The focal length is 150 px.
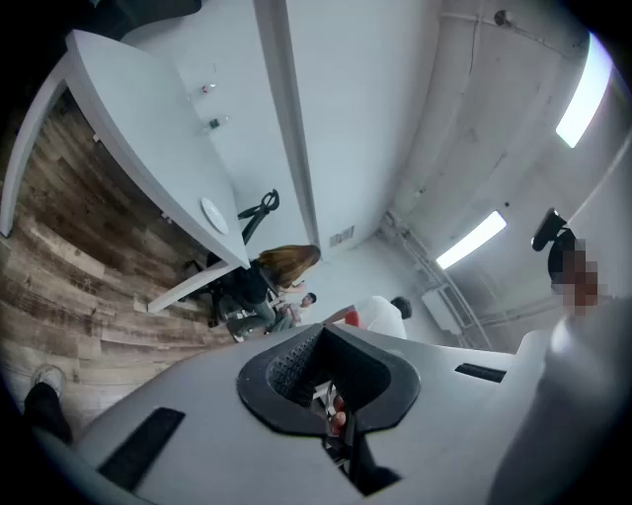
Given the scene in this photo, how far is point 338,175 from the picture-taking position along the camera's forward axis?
153.0cm

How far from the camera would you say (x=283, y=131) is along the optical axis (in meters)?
1.067

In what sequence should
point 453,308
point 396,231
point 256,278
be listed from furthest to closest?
point 396,231
point 453,308
point 256,278

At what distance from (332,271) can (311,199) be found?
1729 mm

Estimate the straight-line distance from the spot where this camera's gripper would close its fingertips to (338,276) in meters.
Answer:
2.927

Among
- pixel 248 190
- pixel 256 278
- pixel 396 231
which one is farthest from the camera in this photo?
pixel 396 231

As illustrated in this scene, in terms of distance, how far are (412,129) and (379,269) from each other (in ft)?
8.238

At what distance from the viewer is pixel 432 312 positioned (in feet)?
7.822

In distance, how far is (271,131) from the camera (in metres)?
1.021

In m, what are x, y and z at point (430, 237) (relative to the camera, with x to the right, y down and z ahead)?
(1.881, -0.219, 2.217)

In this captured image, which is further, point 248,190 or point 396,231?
point 396,231

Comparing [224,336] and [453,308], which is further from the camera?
[453,308]

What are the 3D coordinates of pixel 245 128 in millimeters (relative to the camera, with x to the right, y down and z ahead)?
(-596, -966, 911)

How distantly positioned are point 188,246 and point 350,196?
1.986 meters

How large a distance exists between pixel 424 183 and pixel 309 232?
1.922 m

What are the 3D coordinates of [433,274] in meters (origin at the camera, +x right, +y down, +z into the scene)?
(2.072, 0.459, 2.343)

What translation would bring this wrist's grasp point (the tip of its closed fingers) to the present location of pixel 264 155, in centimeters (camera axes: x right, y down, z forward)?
(-51.5, -90.8, 105.0)

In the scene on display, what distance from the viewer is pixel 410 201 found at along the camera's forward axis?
7.368 ft

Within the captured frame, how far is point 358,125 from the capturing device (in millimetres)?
1128

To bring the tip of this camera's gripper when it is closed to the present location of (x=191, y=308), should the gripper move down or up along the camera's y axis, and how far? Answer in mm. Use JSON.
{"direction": "down", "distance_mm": 434}

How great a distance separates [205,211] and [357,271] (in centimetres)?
286.5

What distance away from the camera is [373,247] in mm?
3241

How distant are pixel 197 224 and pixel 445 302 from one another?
10.734 feet

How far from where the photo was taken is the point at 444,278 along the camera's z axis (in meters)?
2.169

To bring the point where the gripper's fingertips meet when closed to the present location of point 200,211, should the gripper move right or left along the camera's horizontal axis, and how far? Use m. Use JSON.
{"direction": "left", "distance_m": 0.440}

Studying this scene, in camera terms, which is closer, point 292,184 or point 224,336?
point 224,336

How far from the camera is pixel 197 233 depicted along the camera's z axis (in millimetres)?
430
